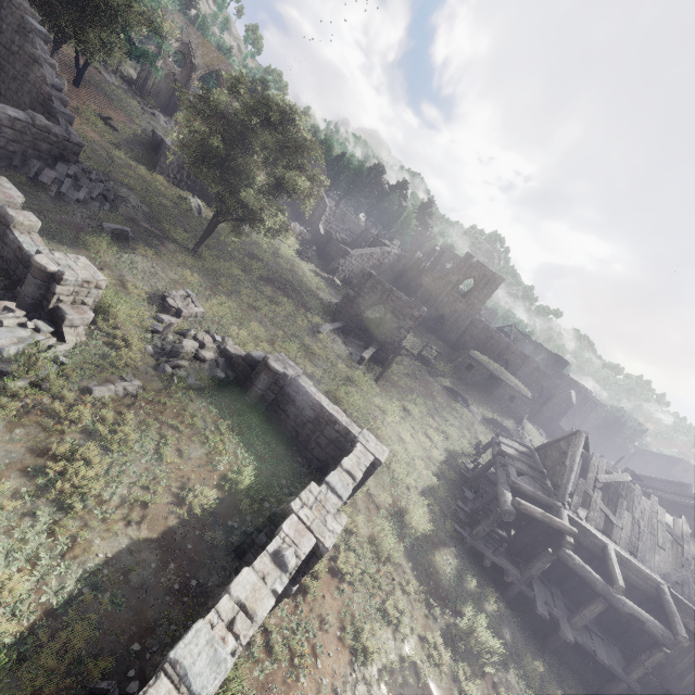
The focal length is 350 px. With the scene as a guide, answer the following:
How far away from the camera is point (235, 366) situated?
563 inches

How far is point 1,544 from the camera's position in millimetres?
6156

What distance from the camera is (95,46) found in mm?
24547

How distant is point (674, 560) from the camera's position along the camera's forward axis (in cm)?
1606

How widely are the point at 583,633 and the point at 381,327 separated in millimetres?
20190

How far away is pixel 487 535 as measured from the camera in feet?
52.5

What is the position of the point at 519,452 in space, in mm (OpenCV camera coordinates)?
(11098, 6757, 22406)

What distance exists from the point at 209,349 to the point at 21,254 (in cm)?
616

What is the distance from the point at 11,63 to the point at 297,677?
27716 mm

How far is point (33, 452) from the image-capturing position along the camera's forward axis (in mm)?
7605

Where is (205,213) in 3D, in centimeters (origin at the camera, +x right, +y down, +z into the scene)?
(-1157, -1095, 2838)

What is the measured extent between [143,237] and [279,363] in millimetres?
11035

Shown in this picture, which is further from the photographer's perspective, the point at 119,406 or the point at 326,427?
the point at 326,427

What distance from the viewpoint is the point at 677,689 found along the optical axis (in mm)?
14391

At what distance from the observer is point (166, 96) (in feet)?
142

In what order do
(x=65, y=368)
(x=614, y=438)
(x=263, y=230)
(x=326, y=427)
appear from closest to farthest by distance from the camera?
1. (x=65, y=368)
2. (x=326, y=427)
3. (x=263, y=230)
4. (x=614, y=438)

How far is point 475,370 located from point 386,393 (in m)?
18.1

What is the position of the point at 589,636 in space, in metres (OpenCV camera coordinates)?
(9.77, 11.70, 14.05)

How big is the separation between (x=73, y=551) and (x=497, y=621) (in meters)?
13.7

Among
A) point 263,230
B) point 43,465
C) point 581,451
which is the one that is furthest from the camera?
point 581,451

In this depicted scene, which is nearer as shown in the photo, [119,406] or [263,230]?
[119,406]

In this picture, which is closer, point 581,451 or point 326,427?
point 326,427

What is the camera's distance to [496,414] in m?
34.0
